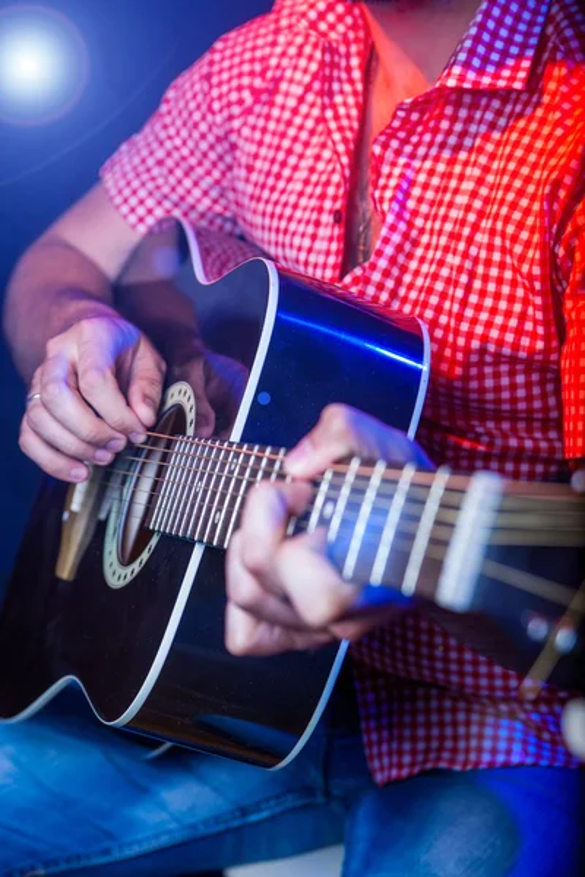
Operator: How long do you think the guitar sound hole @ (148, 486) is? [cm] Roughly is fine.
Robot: 9
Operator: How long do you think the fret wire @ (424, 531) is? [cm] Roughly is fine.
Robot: 5
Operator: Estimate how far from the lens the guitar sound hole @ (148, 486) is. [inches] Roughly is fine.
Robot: 27
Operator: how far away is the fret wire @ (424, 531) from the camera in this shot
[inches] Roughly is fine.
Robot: 18
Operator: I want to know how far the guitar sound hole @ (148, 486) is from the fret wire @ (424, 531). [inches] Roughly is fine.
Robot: 9
